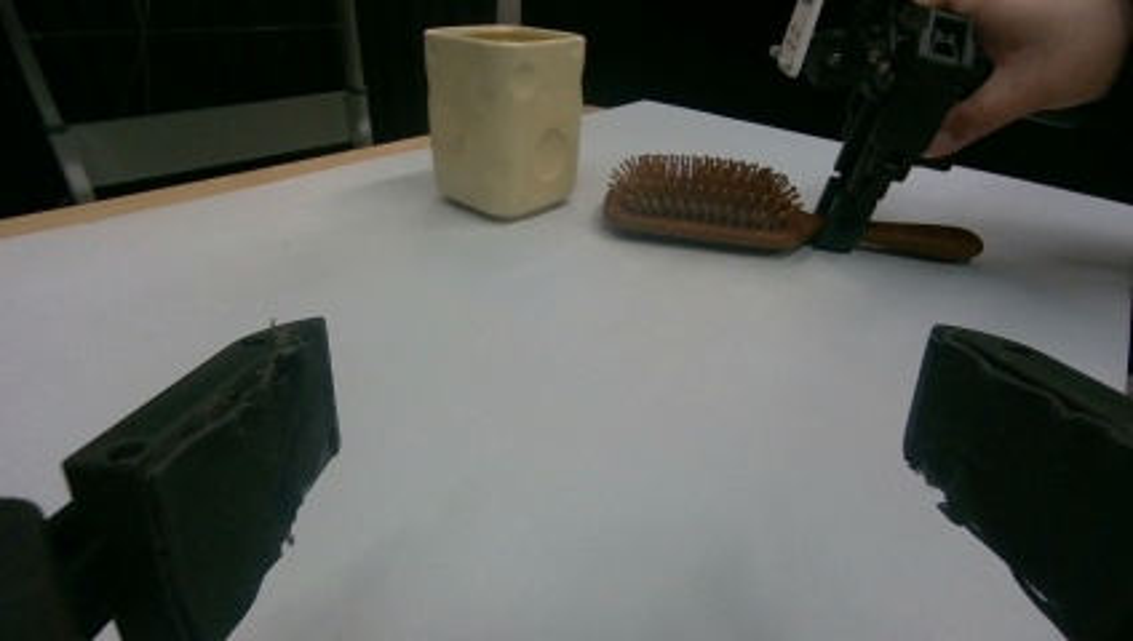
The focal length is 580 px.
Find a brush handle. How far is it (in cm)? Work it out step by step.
Position in the image: (949, 244)
Edge pixels: (861, 237), (981, 245)
Apparent size = sqrt((981 - 861)^2 + (245 - 237)^2) = 120 px
True size: about 7.4 cm
Depth = focal length * true size / apparent size = 580 * 7.4 / 120 = 35.8 cm
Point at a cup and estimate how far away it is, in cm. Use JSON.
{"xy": [501, 68], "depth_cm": 33.2}
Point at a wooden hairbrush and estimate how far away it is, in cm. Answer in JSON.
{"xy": [706, 198], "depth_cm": 35.9}
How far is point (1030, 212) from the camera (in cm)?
46.0
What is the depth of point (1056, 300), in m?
0.333
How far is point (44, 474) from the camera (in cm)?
18.9
